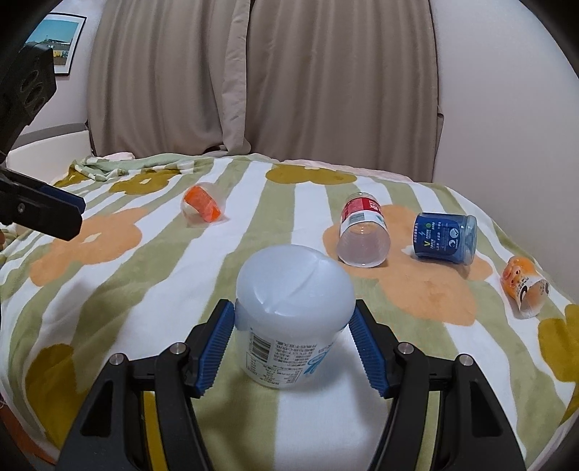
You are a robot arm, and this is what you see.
**Question:** Now determine: the blue label at pixel column 443, row 238 or the surface at column 360, row 376, which is farther from the camera? Answer in JSON.
**Answer:** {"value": "blue label at pixel column 443, row 238"}

**Question:** Is the surface at column 295, row 432 nearer to the point the photo was taken from than the flowered blanket at pixel column 253, row 232? Answer in JSON.
**Answer:** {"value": true}

**Question:** If I'm looking through this camera, how far away is the surface at column 236, row 158, in metres? Answer in JSON.
**Answer:** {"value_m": 0.708}

**Question:** Find the distance between the blue label at pixel column 443, row 238 and the flowered blanket at pixel column 253, row 232. Use metres. Answer in JSON.
**Answer:** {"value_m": 0.263}

**Question:** The surface at column 406, row 334 closer than 0.09m to the lens? Answer in JSON.
**Answer:** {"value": false}

